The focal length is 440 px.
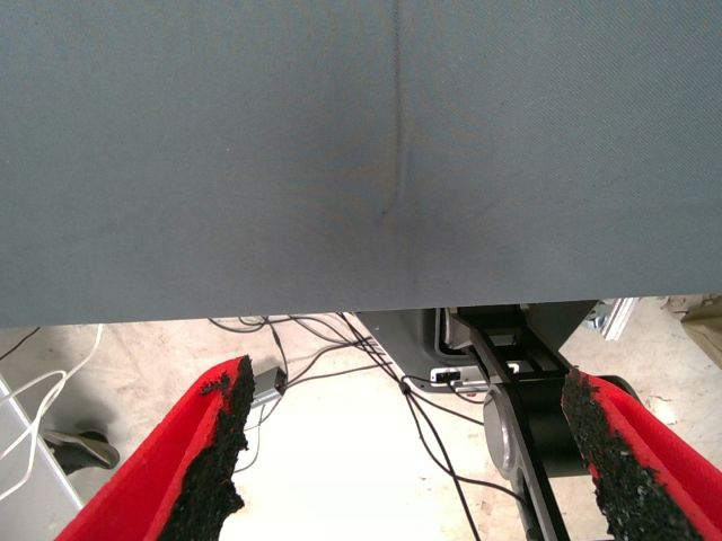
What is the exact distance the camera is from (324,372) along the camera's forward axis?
1.44 meters

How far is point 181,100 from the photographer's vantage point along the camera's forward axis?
20.3 centimetres

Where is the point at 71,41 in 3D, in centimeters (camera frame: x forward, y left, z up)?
(18.9, 12.9, 10.2)

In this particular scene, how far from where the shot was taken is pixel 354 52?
19.6cm

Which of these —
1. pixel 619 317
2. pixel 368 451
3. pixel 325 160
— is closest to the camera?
pixel 325 160

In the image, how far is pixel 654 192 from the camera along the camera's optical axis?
0.774 ft

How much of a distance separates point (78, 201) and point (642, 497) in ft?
0.85

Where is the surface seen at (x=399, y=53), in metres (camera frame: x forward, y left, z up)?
(0.198, -0.014, 0.101)

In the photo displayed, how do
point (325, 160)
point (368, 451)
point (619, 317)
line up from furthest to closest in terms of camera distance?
point (368, 451)
point (619, 317)
point (325, 160)

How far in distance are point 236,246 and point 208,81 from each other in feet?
0.27

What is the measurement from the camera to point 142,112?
0.672ft

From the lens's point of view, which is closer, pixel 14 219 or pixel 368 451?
pixel 14 219

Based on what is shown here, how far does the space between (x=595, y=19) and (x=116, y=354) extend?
156.7 centimetres

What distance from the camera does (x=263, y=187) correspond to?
22.6 centimetres

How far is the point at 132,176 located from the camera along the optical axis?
22.0 cm

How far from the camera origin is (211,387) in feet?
0.27

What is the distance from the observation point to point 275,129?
21.1 cm

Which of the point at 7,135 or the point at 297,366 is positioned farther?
the point at 297,366

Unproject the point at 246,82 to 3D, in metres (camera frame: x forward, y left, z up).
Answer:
(0.201, 0.056, 0.089)

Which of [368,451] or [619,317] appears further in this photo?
[368,451]

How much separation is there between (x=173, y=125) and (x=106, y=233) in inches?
2.87

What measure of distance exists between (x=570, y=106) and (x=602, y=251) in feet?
0.29

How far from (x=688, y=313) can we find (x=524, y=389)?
108.1cm
